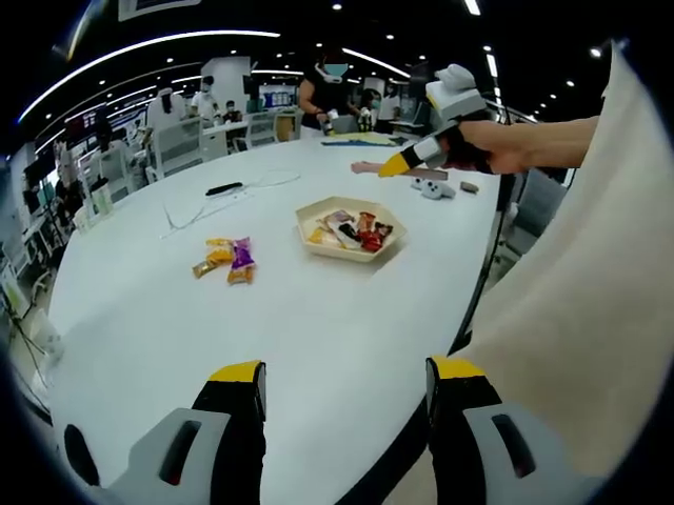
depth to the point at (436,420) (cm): 6.6
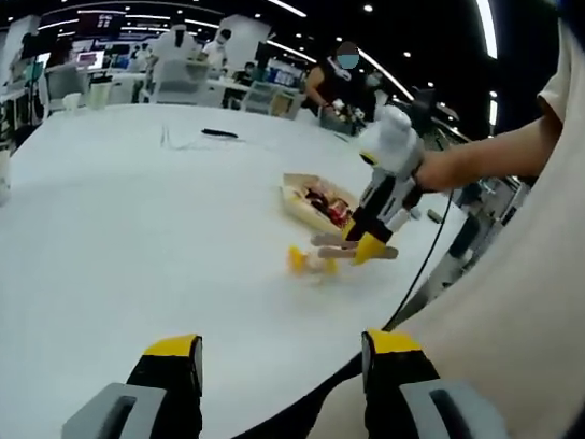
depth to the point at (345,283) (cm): 33.6
